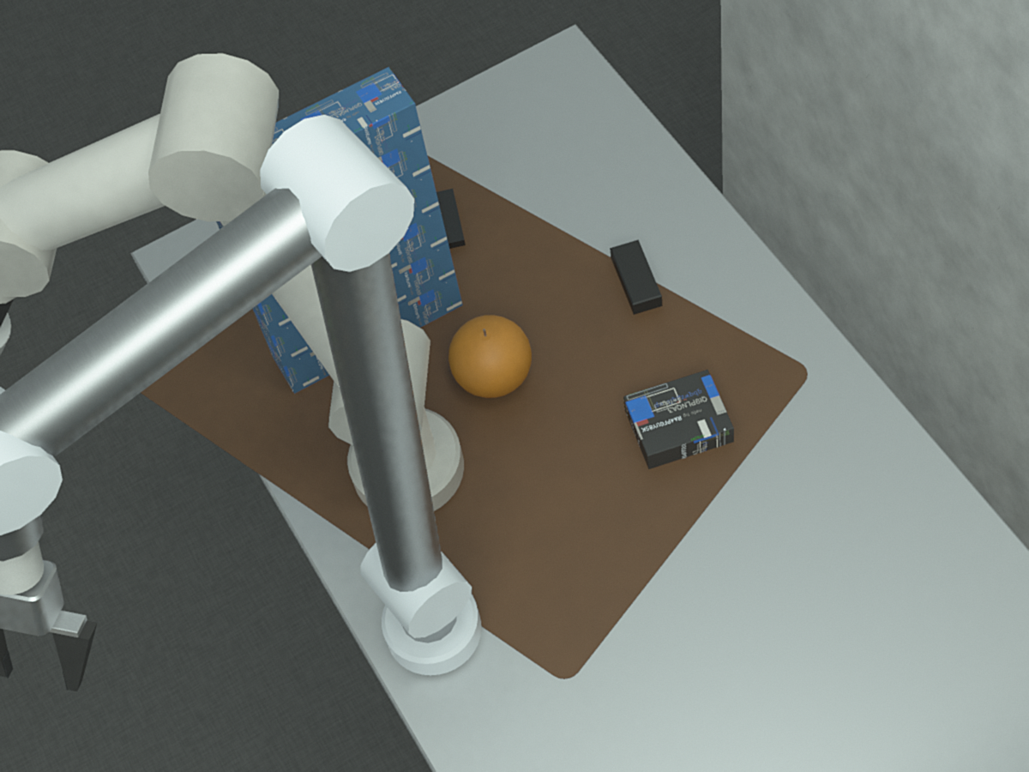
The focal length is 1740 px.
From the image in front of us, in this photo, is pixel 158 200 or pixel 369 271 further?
pixel 158 200

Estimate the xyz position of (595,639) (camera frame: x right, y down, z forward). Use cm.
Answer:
(7.5, 23.4, 160.2)

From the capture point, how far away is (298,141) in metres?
1.081

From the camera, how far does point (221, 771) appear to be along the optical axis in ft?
8.259

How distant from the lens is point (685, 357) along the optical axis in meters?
1.752

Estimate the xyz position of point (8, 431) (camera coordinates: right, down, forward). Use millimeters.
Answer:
(-312, 28, 1071)

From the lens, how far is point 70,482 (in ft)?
9.199

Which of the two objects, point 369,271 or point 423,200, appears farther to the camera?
point 423,200

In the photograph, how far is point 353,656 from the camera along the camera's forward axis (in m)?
2.590

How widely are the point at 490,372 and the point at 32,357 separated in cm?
148.1

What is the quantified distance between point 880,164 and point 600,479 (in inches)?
21.66

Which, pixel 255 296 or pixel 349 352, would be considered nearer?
pixel 255 296

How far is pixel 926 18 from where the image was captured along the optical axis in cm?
171.5

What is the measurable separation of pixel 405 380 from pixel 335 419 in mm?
304

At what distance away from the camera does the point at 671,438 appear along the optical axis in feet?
5.485

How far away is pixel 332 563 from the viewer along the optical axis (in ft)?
5.492

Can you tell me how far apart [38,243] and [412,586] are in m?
0.421

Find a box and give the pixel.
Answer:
[678,419]
